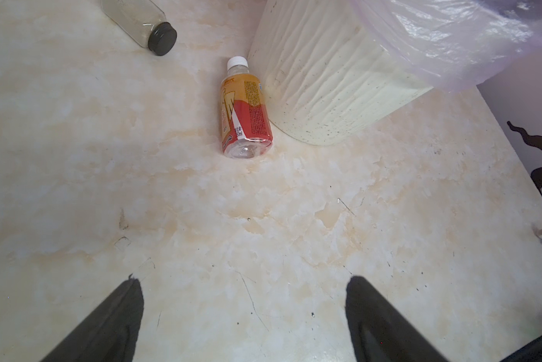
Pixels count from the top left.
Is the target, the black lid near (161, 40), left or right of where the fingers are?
Left, judging by the image.
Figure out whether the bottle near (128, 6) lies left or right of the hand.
Left for the bottle near (128, 6).
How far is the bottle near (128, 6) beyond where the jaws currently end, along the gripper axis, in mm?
Roughly 319 mm ahead of the tips.
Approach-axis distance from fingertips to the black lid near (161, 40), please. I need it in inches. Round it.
Estimated 12 in.
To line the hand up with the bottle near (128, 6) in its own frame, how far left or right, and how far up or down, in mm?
Shift 147 mm to the left and 91 mm up.
